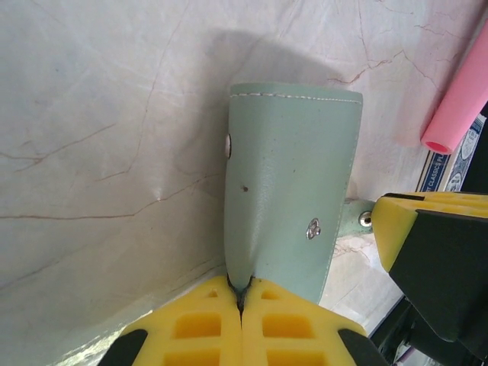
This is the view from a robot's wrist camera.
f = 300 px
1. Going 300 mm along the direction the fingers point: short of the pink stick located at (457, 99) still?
No.
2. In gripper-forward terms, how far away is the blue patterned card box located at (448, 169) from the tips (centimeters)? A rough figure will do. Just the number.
14
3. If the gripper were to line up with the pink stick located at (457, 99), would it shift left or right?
right
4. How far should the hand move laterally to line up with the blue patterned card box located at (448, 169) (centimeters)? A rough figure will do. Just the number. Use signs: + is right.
16
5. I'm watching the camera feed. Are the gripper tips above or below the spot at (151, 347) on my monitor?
Above.
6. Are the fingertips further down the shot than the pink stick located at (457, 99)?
Yes.
